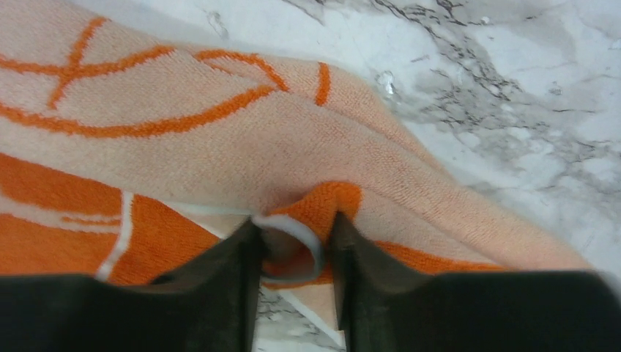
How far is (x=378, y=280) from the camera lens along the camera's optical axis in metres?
0.070

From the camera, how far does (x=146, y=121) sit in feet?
0.439

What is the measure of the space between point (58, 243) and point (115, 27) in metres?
0.106

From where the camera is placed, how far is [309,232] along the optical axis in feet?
0.421

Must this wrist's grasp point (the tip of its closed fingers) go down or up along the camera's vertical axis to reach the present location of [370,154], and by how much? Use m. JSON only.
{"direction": "up", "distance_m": 0.030}

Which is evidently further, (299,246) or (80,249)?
(80,249)

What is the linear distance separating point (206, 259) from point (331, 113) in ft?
0.284

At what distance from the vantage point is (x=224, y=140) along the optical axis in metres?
0.136

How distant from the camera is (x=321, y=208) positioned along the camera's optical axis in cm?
13.1

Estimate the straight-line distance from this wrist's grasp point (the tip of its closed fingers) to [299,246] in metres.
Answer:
0.019

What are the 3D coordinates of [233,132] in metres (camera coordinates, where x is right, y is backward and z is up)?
(-0.034, -0.137, 0.020)

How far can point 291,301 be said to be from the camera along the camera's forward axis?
0.532ft

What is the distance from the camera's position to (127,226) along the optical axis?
154 mm

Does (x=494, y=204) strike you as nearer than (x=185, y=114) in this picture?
No

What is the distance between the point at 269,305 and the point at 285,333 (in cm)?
2.1

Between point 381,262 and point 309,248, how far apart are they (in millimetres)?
50

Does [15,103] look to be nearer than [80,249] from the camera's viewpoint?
Yes

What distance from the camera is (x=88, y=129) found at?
0.132m

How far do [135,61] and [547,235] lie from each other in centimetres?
23.8

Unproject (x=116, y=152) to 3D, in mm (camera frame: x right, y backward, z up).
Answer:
(-83, -134, 11)

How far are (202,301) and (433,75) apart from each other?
15.3 cm

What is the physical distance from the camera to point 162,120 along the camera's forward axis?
13.4cm

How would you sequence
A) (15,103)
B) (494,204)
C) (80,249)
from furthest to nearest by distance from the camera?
(494,204), (80,249), (15,103)

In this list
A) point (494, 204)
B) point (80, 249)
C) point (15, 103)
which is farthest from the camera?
point (494, 204)

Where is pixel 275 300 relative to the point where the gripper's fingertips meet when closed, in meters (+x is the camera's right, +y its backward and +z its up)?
(-0.014, -0.031, -0.051)

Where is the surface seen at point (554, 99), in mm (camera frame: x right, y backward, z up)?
(135, -175, 44)

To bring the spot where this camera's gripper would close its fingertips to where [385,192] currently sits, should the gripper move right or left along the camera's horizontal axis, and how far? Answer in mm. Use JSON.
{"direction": "right", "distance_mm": 41}
